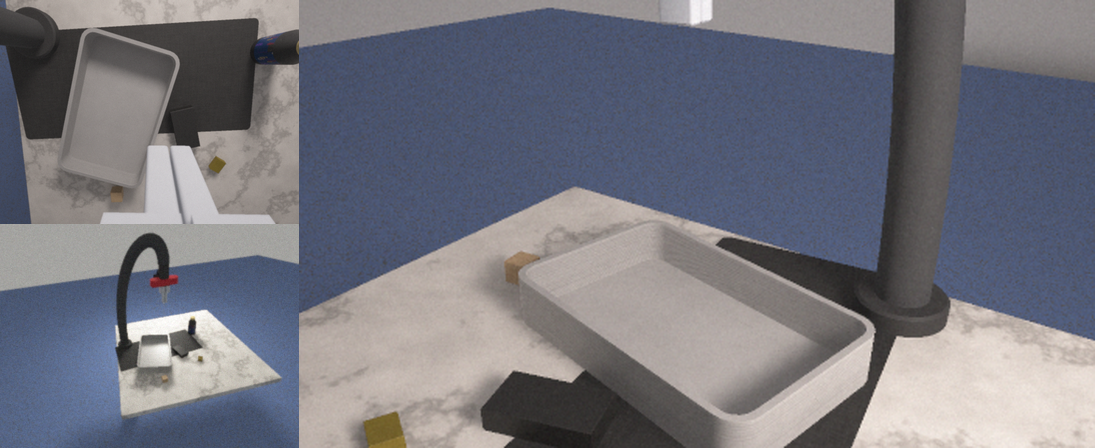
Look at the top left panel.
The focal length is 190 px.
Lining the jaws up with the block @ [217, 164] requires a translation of 0.135 m right and 0.171 m down.
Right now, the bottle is 0.290 m from the gripper tips.
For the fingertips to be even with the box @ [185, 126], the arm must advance 0.270 m.
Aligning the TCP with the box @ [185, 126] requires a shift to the right.
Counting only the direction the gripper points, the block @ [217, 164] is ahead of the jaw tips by 0.275 m.
